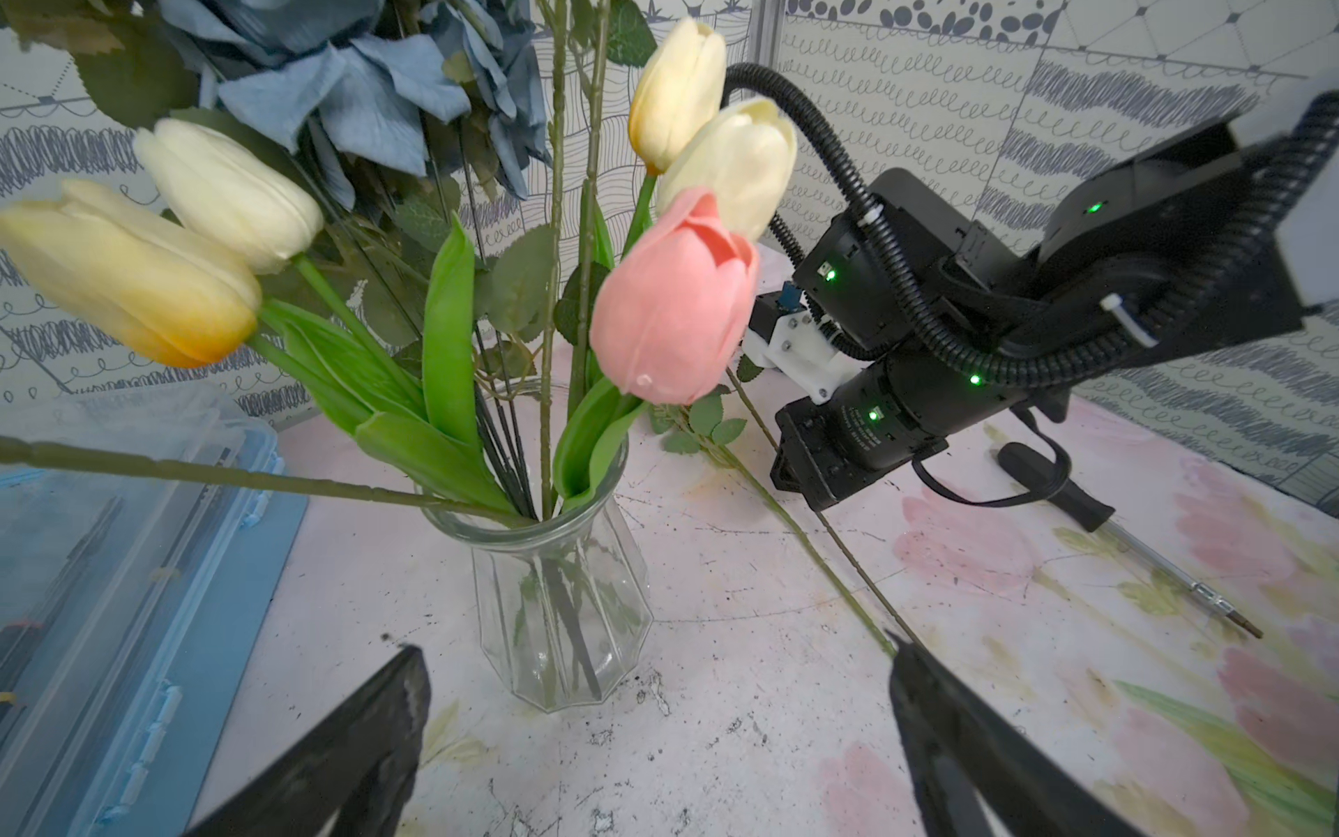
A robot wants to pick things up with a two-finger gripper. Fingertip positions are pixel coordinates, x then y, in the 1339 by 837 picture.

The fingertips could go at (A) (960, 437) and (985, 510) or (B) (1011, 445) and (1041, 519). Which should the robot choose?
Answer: B

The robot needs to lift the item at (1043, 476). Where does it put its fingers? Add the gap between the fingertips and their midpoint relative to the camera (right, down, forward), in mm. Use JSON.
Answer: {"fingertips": [[998, 473], [1121, 518]], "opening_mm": 90, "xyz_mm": [339, 70, 400]}

